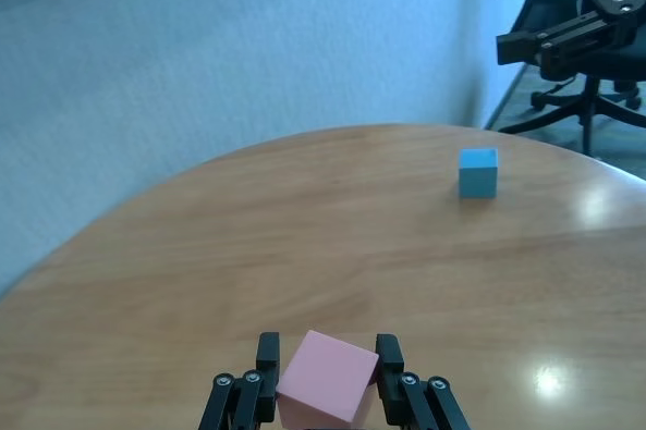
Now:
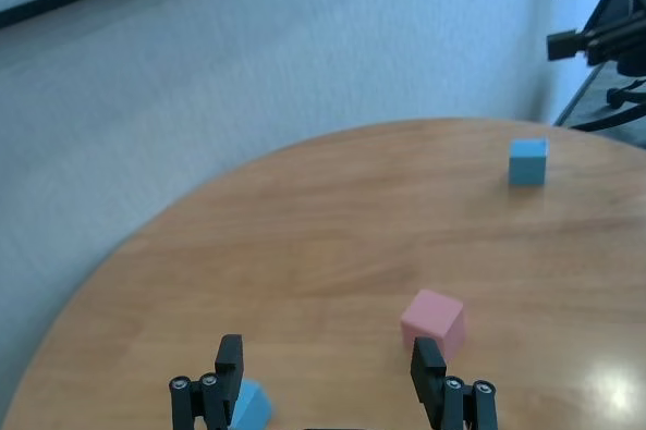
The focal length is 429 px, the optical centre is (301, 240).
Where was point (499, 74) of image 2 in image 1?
[434, 78]
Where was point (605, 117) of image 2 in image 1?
[530, 119]
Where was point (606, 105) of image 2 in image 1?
[530, 107]
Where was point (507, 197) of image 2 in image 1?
[458, 211]
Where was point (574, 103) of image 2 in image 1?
[502, 106]
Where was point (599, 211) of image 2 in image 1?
[555, 226]
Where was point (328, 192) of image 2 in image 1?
[265, 209]
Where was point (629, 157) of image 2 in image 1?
[576, 165]
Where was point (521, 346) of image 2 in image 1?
[489, 390]
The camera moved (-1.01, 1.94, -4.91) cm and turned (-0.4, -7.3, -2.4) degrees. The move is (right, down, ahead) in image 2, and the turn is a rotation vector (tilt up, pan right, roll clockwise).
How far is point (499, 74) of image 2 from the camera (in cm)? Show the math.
Match in image 1: (434, 78)
Lens distortion: small
With the camera's turn undone = (434, 78) rotated by (0.4, 7.3, 2.4) degrees = (504, 73)
Disparity in x = 504 - 499 = 5 px, too small to triangulate
Depth by eye ~ 121.9 cm
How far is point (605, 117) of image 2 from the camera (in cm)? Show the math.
Match in image 1: (530, 119)
Lens distortion: small
With the camera's turn undone = (530, 119) rotated by (0.4, 7.3, 2.4) degrees = (612, 117)
Disparity in x = 612 - 605 = 7 px, too small to triangulate
Depth by eye ~ 177.2 cm
